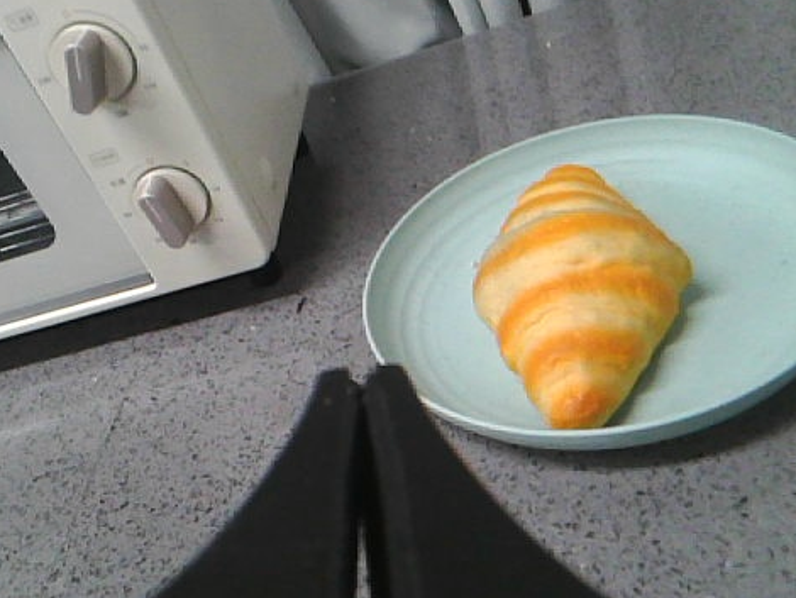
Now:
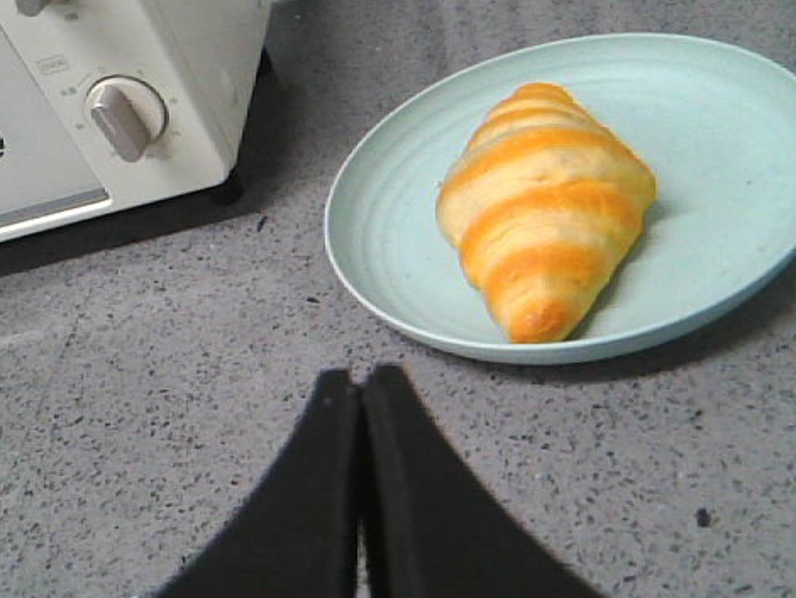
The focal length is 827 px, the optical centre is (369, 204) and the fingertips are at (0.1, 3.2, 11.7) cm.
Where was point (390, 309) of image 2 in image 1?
[429, 392]
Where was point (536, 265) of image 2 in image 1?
[575, 349]
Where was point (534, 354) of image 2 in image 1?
[575, 440]
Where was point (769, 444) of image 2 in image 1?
out of view
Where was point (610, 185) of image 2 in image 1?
[645, 268]
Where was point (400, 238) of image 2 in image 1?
[438, 320]
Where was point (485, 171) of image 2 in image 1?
[520, 255]
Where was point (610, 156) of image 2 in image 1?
[644, 239]
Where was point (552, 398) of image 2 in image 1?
[595, 485]
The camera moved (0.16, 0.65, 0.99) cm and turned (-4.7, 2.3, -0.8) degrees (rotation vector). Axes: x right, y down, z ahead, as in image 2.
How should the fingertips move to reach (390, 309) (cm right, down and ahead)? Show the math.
In image 1: (429, 392)
Lens distortion: small
Without the rotation = (429, 392) rotated by (4.7, -2.3, 0.8) degrees = (393, 322)
Parallax in y = 322 − 309 = 13 px
Pixels from centre = 322 − 204 = 118 px
Depth = (focal length × move down − pixels from centre × move ahead) ÷ parallax = (827 × 0.65 − 118 × 0.99) ÷ 13 = (537.55 − 116.82) ÷ 13 = 420.73 ÷ 13 = 32.4 cm
Right of the camera = (x − centre x) × depth ÷ focal length = (390 − 369) × 32.4 ÷ 827 = 0.8 cm
Down from the camera = (y − centre y) × depth ÷ focal length = (309 − 204) × 32.4 ÷ 827 = 4.1 cm
From the fingertips = (right, down, depth) − fingertips = (0.8, 4.1, 32.4) − (0.1, 3.2, 11.7) = (0.7, 0.9, 20.7) cm
Between the fingers? no
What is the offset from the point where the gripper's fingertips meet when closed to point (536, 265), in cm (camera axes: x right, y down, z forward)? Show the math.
In image 1: (575, 349)
Lens distortion: small
Without the rotation = (575, 349) rotated by (4.7, -2.3, 0.8) degrees = (536, 281)
Parallax in y = 281 − 265 = 16 px
Pixels from centre = 281 − 204 = 77 px
Depth = (focal length × move down − pixels from centre × move ahead) ÷ parallax = (827 × 0.65 − 77 × 0.99) ÷ 16 = (537.55 − 76.23) ÷ 16 = 461.32 ÷ 16 = 28.8 cm
Right of the camera = (x − centre x) × depth ÷ focal length = (536 − 369) × 28.8 ÷ 827 = 5.8 cm
Down from the camera = (y − centre y) × depth ÷ focal length = (265 − 204) × 28.8 ÷ 827 = 2.1 cm
From the fingertips = (right, down, depth) − fingertips = (5.8, 2.1, 28.8) − (0.1, 3.2, 11.7) = (5.7, -1.1, 17.1) cm
Between the fingers? no
